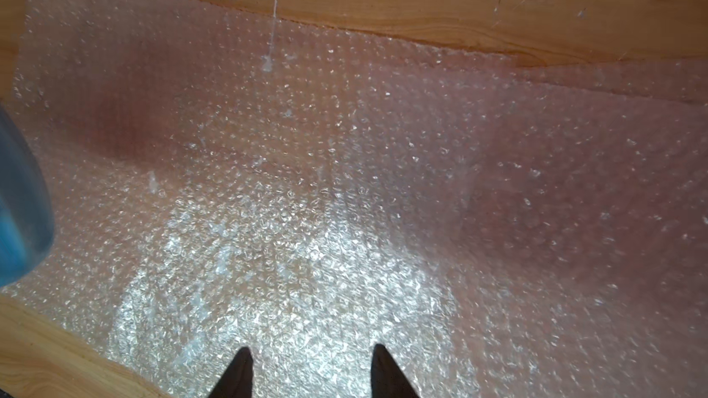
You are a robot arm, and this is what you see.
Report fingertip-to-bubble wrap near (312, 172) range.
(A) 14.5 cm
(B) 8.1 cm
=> A
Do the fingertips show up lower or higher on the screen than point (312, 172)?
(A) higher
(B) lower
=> B
